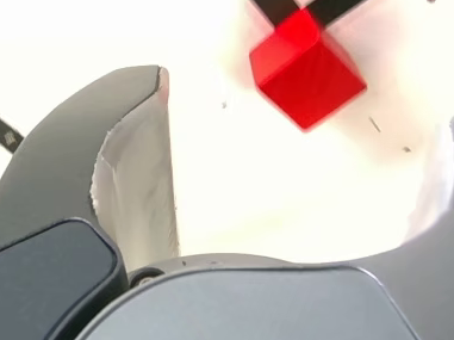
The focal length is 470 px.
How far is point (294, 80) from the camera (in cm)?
23.0
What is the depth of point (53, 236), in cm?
7.1
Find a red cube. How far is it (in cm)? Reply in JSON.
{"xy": [304, 72], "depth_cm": 22.7}
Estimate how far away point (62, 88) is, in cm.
28.9
